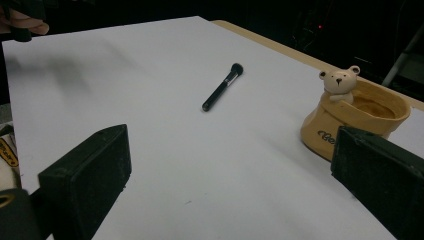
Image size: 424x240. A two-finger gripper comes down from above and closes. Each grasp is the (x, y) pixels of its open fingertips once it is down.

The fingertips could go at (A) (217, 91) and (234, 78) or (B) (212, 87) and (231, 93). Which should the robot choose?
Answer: B

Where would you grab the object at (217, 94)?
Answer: [[214, 84], [233, 90]]

